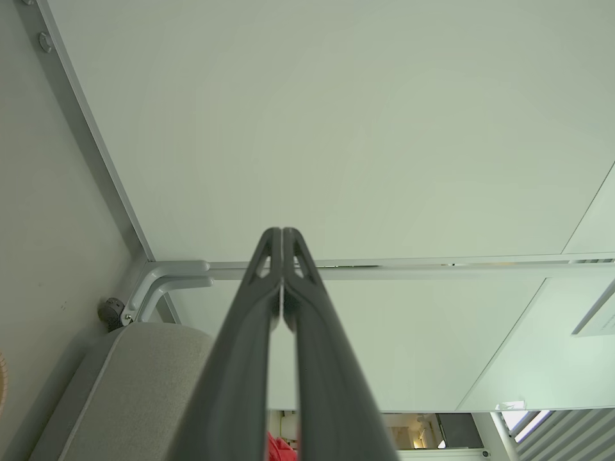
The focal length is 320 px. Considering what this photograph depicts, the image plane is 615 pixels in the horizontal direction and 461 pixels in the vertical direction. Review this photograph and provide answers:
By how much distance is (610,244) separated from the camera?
2.712 ft

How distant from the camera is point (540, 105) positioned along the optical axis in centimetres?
58.9

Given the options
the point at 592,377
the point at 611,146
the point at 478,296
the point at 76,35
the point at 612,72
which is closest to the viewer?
the point at 76,35

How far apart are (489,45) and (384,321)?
77.5cm

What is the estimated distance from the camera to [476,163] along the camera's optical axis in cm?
67.4

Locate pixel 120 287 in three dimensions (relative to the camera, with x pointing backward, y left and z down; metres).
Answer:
(-0.767, 0.483, 0.150)

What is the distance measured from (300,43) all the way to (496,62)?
0.33 metres

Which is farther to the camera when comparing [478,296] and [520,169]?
[478,296]

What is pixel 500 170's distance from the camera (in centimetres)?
68.4

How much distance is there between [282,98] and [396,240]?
45.3 cm

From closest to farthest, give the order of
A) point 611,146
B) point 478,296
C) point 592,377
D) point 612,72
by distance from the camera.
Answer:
point 612,72 → point 611,146 → point 478,296 → point 592,377

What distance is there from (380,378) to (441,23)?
1.18 metres

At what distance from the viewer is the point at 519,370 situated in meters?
1.25

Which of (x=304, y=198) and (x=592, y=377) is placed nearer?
(x=304, y=198)

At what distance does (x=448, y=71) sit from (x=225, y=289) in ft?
2.43

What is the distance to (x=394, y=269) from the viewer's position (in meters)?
0.89

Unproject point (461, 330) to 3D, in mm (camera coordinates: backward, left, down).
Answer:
(-1062, -488, 319)

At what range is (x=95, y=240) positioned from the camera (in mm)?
677

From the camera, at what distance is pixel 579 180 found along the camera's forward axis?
698 mm

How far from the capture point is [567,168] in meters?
0.68

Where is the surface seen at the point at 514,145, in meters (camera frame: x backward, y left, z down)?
(-0.643, -0.401, -0.165)

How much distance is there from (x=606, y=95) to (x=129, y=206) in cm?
97.0

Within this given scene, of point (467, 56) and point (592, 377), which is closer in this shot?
point (467, 56)
